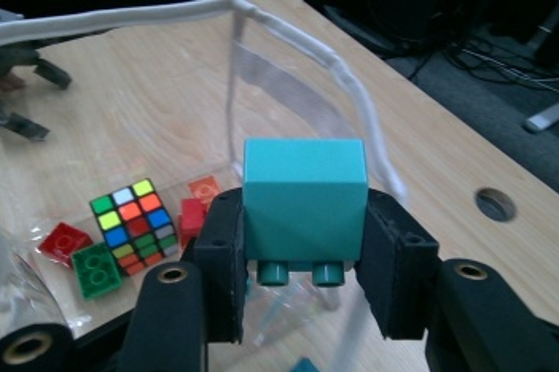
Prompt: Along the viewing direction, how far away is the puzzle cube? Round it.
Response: 0.29 meters

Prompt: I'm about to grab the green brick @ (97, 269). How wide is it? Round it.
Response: 0.03 meters

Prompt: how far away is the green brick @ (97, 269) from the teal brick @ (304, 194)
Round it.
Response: 0.27 meters

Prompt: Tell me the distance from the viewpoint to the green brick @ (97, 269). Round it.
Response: 0.30 meters

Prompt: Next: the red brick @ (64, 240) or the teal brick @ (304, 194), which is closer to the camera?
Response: the teal brick

